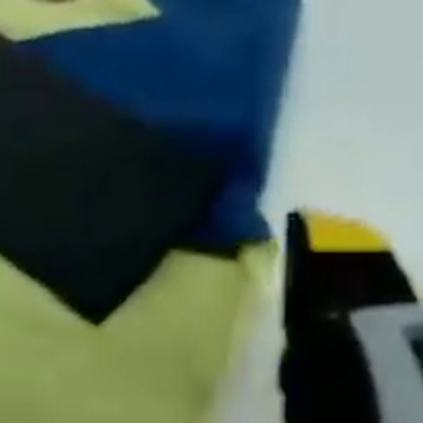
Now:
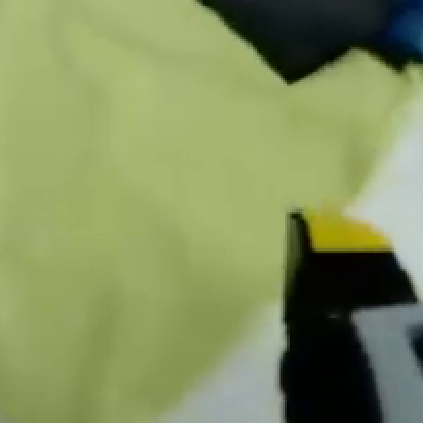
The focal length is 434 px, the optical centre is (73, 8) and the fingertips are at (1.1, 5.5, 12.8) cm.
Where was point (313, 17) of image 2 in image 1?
[112, 233]
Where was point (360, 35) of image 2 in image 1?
[174, 235]
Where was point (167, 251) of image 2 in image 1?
out of view
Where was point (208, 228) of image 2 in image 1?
out of view
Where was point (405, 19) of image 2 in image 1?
[229, 192]
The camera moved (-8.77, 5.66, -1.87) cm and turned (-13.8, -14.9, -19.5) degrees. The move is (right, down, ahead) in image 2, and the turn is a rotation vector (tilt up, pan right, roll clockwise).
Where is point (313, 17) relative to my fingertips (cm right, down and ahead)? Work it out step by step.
In image 1: (112, 233)
Lens distortion: too large to triangulate
Estimated depth ≈ 19.5 cm
Right of the camera ≈ 12.1 cm
Down from the camera ≈ 0.5 cm
From the fingertips = (right, down, depth) − fingertips = (12.1, 0.5, 19.5) − (1.1, 5.5, 12.8) = (11.0, -5.0, 6.7) cm
Between the fingers? no
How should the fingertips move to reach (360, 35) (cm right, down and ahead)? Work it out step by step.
In image 1: (174, 235)
Lens distortion: too large to triangulate
Estimated depth ≈ 17.9 cm
Right of the camera ≈ 14.0 cm
Down from the camera ≈ 1.4 cm
From the fingertips = (right, down, depth) − fingertips = (14.0, 1.4, 17.9) − (1.1, 5.5, 12.8) = (12.9, -4.1, 5.1) cm
Between the fingers? no
